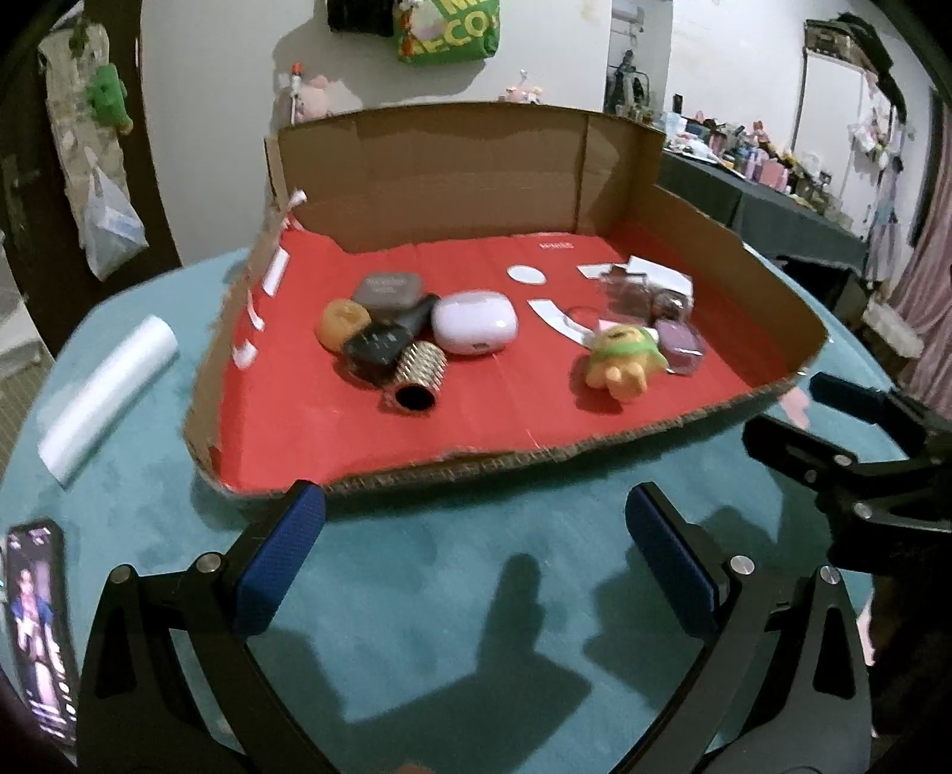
### If the yellow-green toy at <625, 360> were dragged vertically to the bottom of the photo, would the bottom-right quarter contain it? Format: JSON
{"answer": "yes"}

### To push the black block at <376, 349> toward the yellow-green toy at <625, 360>, which side of the black block at <376, 349> does my hand go on, left or right, from the camera's view? Format: JSON
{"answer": "left"}

